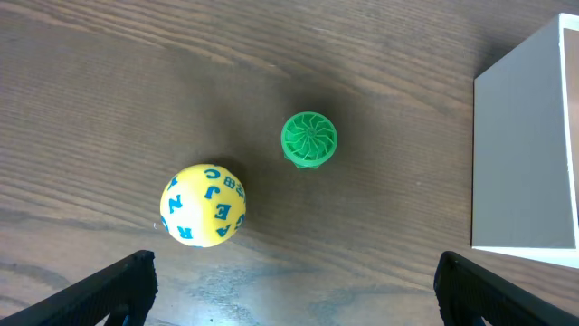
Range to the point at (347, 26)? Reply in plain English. Estimated at 33.4 centimetres.
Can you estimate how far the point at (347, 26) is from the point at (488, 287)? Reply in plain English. ~32.3 centimetres
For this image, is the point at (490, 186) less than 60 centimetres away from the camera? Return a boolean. true
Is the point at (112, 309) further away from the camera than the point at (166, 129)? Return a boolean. false
